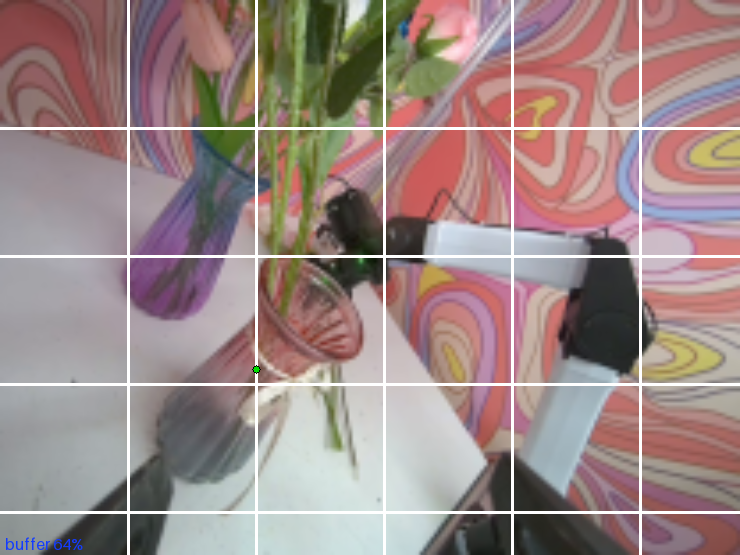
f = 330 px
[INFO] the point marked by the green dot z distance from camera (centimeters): 25.6
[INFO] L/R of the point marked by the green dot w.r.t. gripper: left
